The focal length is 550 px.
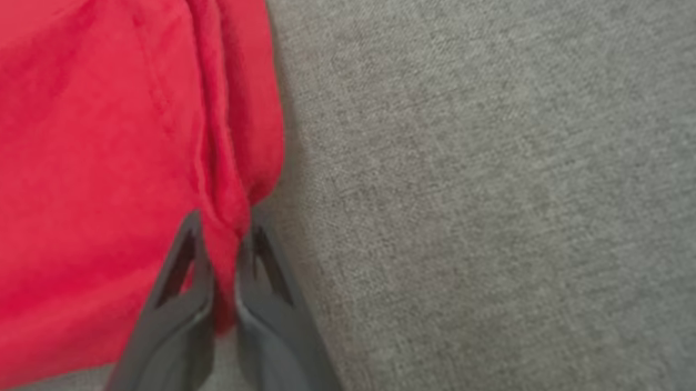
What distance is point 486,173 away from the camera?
119 millimetres

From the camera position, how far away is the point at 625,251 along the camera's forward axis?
0.108 meters

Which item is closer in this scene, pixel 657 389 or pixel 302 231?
pixel 657 389

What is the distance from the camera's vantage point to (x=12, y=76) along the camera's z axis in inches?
5.83

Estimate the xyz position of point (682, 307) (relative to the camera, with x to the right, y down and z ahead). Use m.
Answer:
(0.057, 0.019, 0.103)

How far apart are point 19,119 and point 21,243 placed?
0.041 m

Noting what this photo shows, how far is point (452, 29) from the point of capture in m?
0.136

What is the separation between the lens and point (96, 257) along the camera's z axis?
123mm

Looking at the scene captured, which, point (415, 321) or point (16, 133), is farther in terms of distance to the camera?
point (16, 133)

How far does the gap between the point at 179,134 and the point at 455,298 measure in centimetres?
7.5

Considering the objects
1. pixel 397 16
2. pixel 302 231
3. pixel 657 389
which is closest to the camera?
pixel 657 389

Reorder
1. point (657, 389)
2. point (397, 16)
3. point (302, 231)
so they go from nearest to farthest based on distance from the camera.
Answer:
1. point (657, 389)
2. point (302, 231)
3. point (397, 16)

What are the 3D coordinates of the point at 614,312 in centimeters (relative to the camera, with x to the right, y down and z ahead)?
(4.6, 2.1, 10.4)

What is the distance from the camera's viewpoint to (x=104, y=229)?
0.413ft

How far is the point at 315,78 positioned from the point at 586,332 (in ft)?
0.263

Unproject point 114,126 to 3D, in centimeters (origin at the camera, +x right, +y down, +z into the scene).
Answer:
(-6.3, -1.9, 14.0)

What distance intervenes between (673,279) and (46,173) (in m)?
0.143

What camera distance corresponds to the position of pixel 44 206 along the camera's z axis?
132 mm

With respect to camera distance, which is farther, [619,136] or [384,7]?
[384,7]

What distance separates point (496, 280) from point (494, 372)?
0.017 metres

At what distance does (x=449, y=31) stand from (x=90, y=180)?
0.316 feet

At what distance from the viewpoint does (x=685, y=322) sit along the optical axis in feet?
0.334

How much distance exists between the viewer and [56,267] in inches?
4.87
